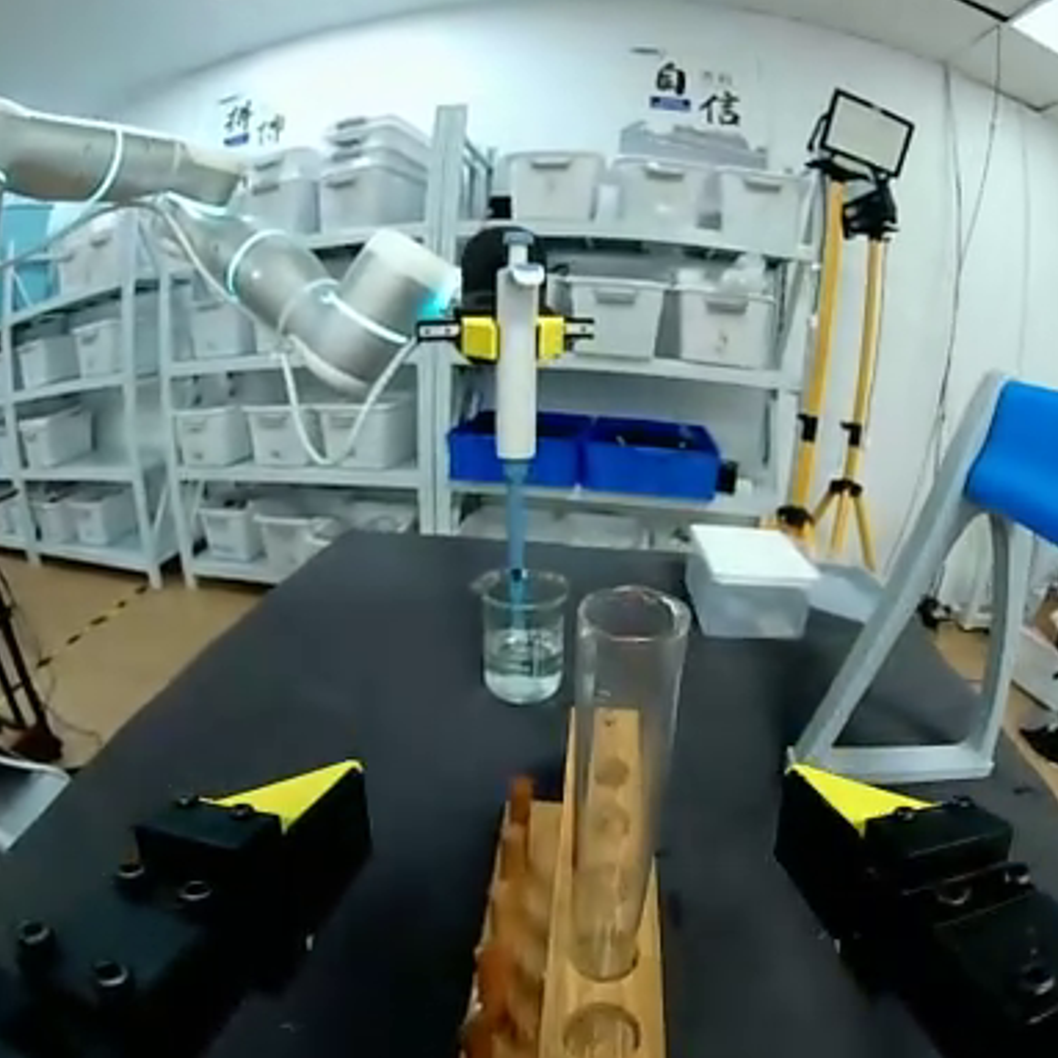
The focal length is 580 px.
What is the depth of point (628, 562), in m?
0.675
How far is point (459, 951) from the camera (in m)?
0.226
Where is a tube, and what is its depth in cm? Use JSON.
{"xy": [606, 763], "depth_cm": 11.2}
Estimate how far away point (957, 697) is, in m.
0.426
